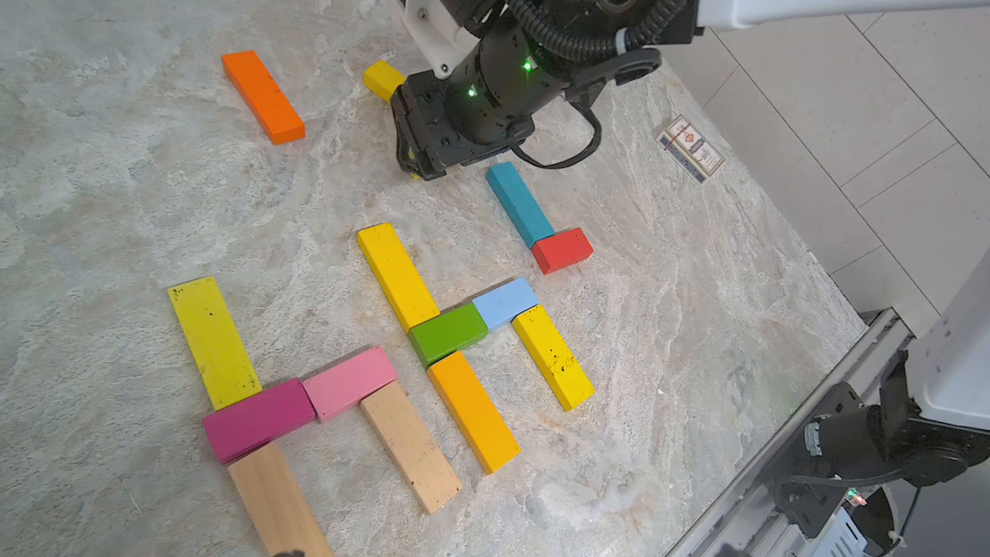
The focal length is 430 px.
From the yellow bar located at (231, 383), how far is the green block located at (455, 329) (mm)? Answer: It's about 157 mm.
Which is more close to camera, the yellow bar located at (231, 383) or the green block located at (455, 329)? Answer: The yellow bar is the nearer one.
How long do you think the yellow bar located at (231, 383) is (mm)? Answer: close to 86 mm
